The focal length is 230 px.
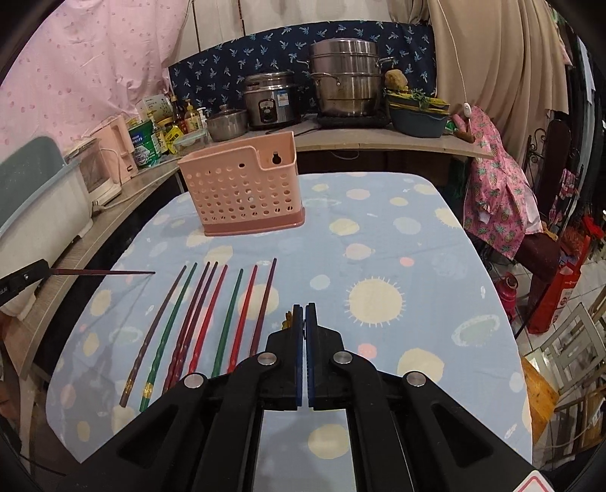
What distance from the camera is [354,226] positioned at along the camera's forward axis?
1.192ft

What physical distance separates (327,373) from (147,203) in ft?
2.54

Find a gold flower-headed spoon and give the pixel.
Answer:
(287, 319)

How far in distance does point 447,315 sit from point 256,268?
253mm

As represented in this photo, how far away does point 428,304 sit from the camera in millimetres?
238

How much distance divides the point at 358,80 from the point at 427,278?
764 millimetres

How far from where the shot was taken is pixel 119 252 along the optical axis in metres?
0.57

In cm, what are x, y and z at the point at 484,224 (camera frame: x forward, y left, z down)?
(74.9, -74.0, -12.3)

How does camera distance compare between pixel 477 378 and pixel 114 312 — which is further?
pixel 114 312

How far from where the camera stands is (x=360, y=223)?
369mm

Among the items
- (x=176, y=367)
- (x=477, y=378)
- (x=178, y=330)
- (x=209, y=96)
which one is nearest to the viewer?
(x=477, y=378)

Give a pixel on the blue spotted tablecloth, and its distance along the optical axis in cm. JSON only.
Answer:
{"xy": [378, 235], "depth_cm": 34.1}

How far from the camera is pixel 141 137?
68.9 cm

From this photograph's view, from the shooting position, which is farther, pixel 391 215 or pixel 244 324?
pixel 391 215

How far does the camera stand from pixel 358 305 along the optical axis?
0.26 meters

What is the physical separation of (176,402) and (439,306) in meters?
0.27

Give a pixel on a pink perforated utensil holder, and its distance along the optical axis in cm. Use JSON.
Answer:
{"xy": [242, 189], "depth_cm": 34.1}

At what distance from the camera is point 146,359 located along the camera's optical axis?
8.83 inches

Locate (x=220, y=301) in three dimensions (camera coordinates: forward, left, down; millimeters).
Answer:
(285, 108, 61)

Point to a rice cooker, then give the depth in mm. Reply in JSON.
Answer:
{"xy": [271, 101], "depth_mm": 809}

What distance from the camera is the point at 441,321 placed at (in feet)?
0.72
